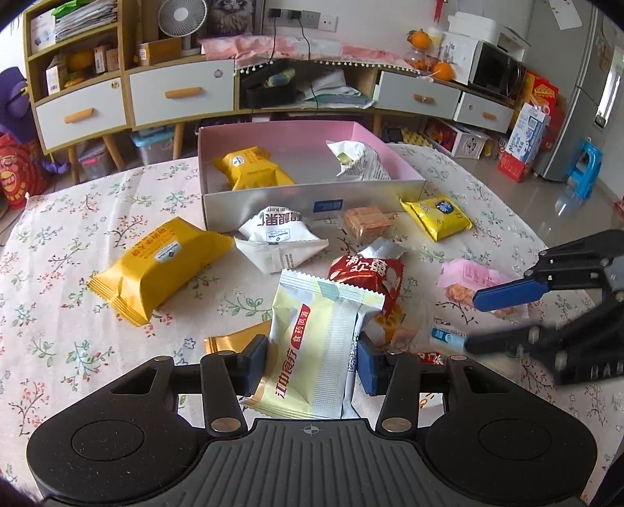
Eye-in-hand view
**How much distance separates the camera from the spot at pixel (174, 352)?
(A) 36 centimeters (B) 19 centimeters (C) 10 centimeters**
B

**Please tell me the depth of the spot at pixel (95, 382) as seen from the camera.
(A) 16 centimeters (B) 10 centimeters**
A

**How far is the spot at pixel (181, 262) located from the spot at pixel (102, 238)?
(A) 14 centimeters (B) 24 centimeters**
A

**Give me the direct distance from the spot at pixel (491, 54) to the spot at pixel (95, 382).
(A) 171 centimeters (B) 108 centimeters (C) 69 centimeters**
A

